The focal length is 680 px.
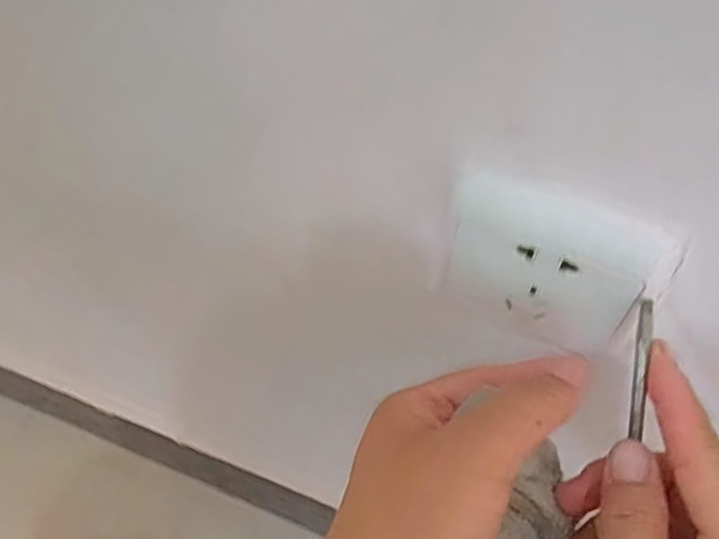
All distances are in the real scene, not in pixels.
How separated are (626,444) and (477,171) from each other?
11.1 cm

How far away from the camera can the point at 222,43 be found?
828 millimetres

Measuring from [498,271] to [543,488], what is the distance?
8.3 centimetres

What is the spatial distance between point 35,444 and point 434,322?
652 mm

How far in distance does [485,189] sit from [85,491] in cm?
67.1

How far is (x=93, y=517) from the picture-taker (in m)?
0.736

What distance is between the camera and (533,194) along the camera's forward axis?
0.786 feet

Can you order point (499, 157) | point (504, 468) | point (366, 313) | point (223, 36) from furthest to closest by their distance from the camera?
point (223, 36) → point (366, 313) → point (499, 157) → point (504, 468)

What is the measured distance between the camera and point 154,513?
73.7 cm

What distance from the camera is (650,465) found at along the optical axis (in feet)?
0.764

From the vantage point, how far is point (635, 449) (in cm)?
23.7

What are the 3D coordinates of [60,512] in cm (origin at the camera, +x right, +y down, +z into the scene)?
(-32.7, 26.6, 75.0)

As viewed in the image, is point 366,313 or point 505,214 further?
point 366,313

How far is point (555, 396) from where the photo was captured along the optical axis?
9.14 inches

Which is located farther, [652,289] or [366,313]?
[366,313]

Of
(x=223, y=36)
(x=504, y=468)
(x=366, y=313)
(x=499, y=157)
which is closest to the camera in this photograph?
(x=504, y=468)

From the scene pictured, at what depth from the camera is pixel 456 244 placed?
267 millimetres

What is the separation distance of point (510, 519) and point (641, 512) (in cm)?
4.4

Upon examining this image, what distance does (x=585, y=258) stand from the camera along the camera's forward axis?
9.63 inches

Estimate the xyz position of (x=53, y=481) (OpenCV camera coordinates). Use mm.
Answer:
(-342, 237, 766)

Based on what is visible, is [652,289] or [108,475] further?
[108,475]

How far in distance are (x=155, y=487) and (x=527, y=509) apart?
1.951 ft

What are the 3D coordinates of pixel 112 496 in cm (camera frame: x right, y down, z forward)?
(-26.8, 24.7, 74.2)
